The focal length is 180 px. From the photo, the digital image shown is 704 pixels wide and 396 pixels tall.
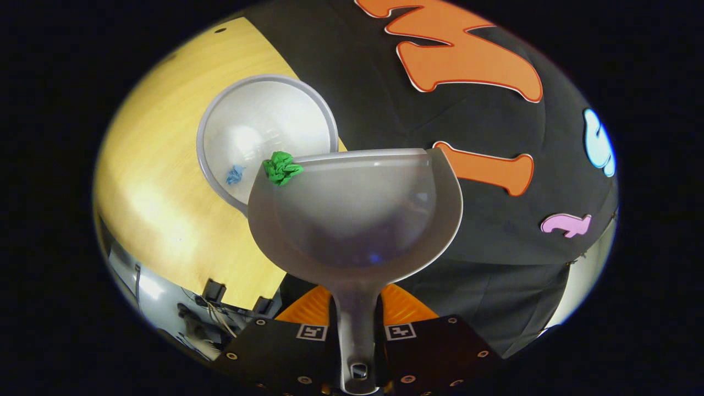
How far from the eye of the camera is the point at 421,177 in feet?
0.527

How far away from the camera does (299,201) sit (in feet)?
0.539

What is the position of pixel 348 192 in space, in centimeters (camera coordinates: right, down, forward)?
(0.0, -2.4, 16.3)

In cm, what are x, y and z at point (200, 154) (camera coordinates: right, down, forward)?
(-17.9, -8.3, 15.1)

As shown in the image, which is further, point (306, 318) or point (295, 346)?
point (306, 318)

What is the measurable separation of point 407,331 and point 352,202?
4.92 inches

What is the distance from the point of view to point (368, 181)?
164 millimetres

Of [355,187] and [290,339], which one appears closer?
[290,339]

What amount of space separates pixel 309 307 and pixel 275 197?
0.394 ft

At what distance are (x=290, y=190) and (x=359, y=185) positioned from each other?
0.221ft

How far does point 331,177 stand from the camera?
0.553 ft

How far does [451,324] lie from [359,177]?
150 mm

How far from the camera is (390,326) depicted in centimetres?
6.6

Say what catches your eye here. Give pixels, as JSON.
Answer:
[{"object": "translucent grey dustpan", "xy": [357, 214]}, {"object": "green paper wad", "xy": [281, 167]}, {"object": "white garbage bin", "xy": [220, 104]}, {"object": "blue wad", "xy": [235, 175]}]

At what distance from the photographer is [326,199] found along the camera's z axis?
0.535ft

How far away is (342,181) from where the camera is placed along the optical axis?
0.166 meters

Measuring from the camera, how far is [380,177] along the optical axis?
164mm

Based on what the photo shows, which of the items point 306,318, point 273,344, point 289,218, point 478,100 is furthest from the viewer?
point 478,100
